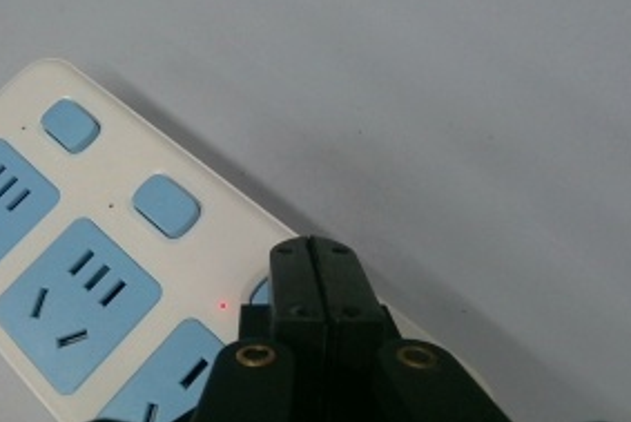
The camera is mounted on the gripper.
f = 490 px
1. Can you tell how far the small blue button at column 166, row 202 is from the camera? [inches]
Somewhere near 4.8 inches.
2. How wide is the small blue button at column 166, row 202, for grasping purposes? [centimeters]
That'd be about 1.1 centimeters.
